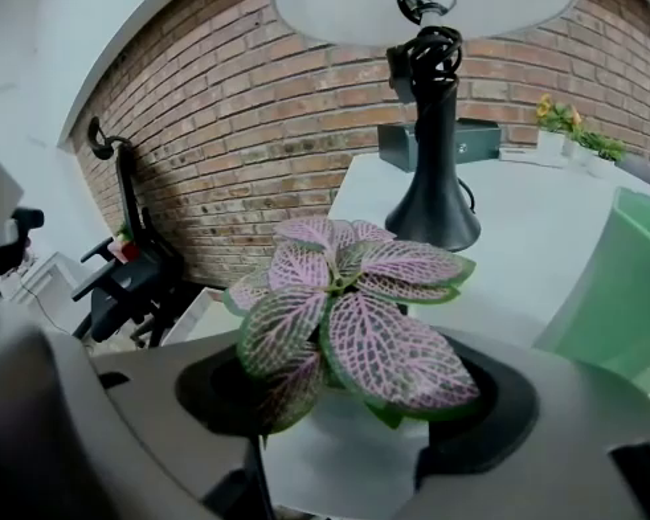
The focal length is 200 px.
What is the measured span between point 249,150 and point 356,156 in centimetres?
37.6

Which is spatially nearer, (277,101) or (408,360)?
(408,360)

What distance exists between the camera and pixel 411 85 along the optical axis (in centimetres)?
10.7

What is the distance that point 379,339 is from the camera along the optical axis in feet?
0.24

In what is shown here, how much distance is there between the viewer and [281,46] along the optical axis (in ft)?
1.23

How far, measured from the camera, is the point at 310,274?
9.4 centimetres

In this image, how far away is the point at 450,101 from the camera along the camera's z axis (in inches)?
4.08

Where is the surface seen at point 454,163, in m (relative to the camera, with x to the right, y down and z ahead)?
(0.112, -0.082, 0.139)

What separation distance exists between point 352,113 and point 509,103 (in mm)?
453

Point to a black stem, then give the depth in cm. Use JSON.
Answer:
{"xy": [433, 158], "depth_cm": 14.0}

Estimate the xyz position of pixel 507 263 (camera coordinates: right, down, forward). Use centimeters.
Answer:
(15.0, 0.9, 12.9)

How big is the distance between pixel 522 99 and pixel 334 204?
62.2cm

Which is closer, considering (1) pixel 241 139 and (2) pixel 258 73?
(2) pixel 258 73

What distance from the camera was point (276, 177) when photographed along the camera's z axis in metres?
0.66

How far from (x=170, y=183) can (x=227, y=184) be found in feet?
1.20

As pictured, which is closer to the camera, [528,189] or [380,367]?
[380,367]

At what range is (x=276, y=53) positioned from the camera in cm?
38.9

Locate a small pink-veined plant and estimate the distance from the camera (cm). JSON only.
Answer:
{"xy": [356, 314], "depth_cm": 8.1}

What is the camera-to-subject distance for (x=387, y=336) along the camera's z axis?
0.239 ft
